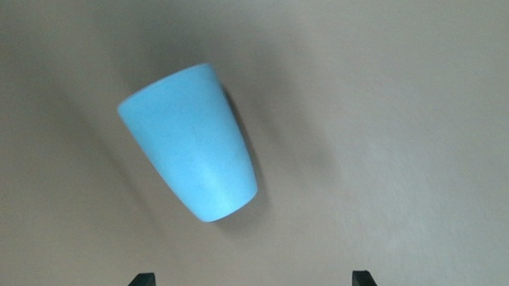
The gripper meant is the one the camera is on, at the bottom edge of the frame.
**From fingertips to the cup located at column 180, row 118, what's the distance, in m? No need to be exact.**
0.11 metres

